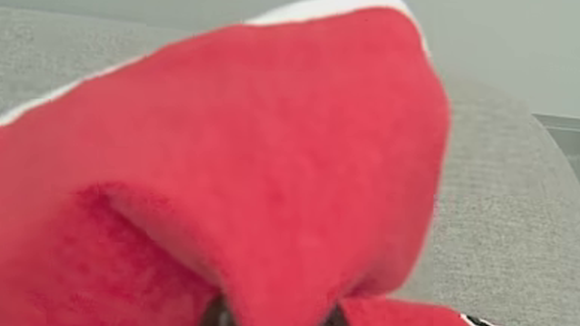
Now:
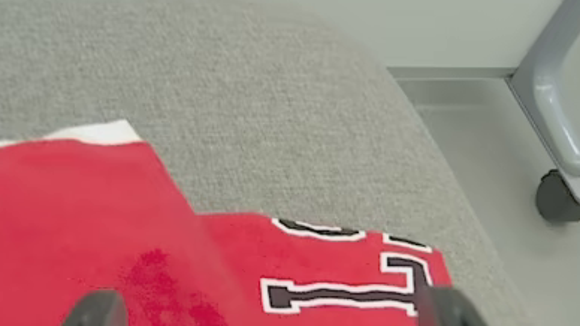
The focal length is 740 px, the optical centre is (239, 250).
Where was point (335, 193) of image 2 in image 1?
[509, 285]
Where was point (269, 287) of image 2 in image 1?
out of view
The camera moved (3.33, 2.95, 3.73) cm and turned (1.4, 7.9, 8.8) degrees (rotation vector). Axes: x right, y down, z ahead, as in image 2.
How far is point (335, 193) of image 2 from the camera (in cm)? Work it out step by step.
Same point in image 1: (509, 285)
Lens distortion: small
With the camera's turn undone = (509, 285) rotated by (-1.4, -7.9, -8.8) degrees = (402, 269)
Shift in y = 269 - 193 = 76 px
Pixels from centre = 269 - 250 = 19 px
Depth = (focal length * move down - pixels from centre * move ahead) / shift = (740 * 2.95 - 19 * 3.73) / 76 = (2183 - 70.87) / 76 = 2112.13 / 76 = 27.8 cm
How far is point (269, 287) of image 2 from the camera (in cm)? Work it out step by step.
Same point in image 1: out of view, so can't triangulate
Estimated depth: about 22.0 cm
